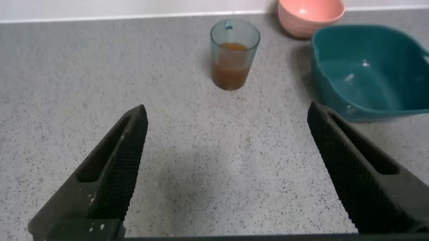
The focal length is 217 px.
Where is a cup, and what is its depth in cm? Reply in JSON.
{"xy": [234, 52], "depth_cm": 34.8}
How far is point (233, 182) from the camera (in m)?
0.339
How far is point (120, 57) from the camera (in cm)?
47.7
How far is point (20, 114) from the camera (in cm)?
39.1
